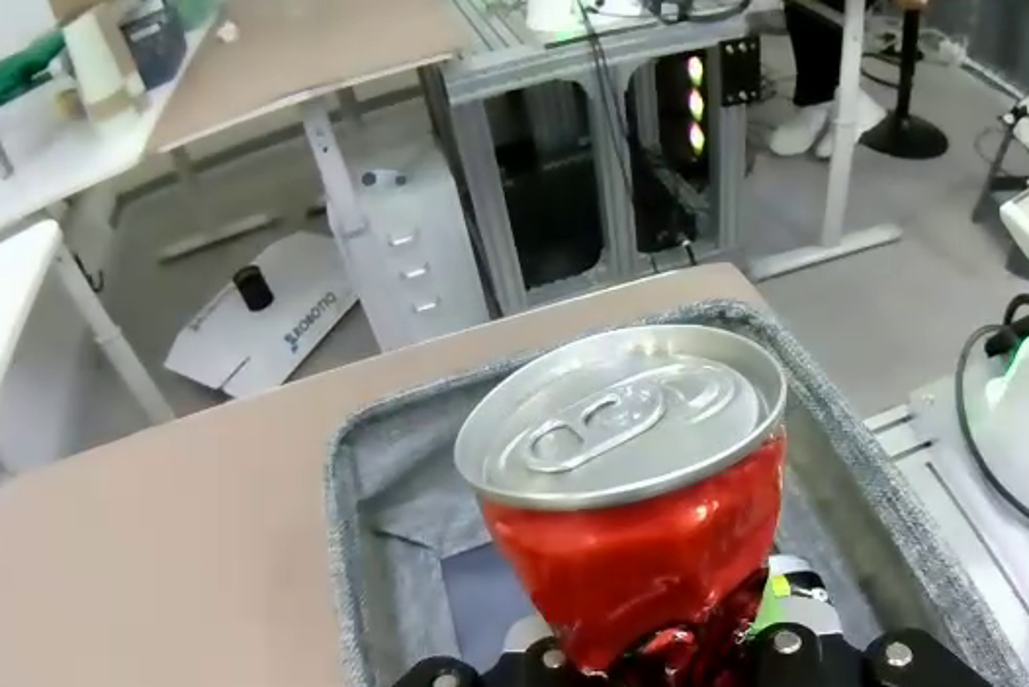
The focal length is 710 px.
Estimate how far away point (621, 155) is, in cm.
139.2
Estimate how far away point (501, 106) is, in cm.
148.6
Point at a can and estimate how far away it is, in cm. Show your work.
Pixel: (621, 464)
Edge pixels: (504, 551), (784, 411)
Span in pixels = √((784 − 504)² + (551 − 411)²) = 313 px
True span ≈ 4.4 cm
Depth = focal length × true span ÷ span in pixels = 710 × 4.4 ÷ 313 = 10.0 cm
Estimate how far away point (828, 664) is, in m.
0.096
